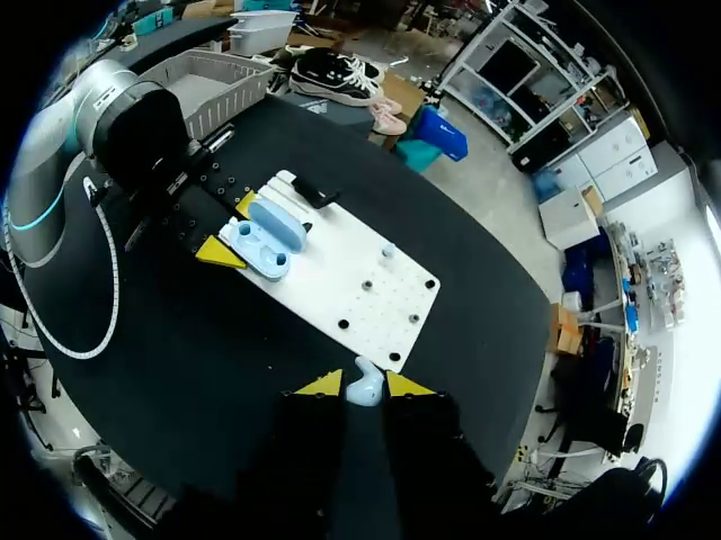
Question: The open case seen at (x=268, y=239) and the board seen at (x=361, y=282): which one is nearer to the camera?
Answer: the open case

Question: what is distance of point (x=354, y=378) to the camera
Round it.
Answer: 11in

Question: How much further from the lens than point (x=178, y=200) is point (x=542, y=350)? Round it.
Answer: 12in

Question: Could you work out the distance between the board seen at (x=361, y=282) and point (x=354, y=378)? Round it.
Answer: 5in

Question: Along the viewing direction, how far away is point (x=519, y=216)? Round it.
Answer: 75in

